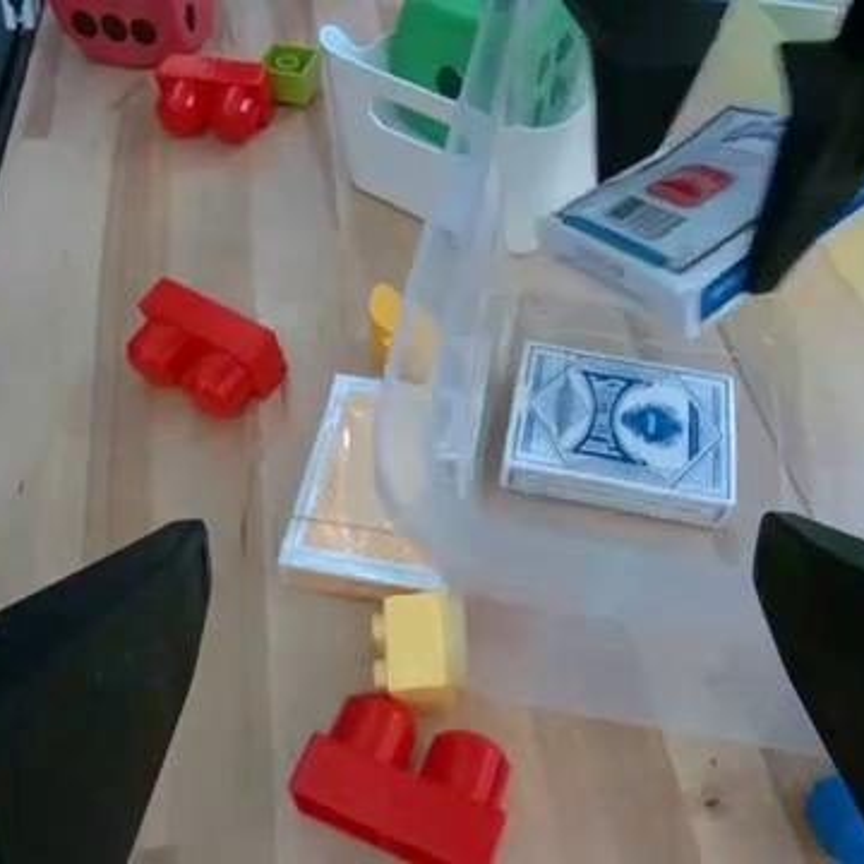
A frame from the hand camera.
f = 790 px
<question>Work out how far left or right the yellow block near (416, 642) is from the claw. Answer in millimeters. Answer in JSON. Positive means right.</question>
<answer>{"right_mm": -15}</answer>
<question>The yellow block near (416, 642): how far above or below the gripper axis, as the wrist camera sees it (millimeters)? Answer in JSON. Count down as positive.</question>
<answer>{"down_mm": 100}</answer>
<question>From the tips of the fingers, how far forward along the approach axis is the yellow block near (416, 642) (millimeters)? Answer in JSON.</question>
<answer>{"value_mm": 121}</answer>
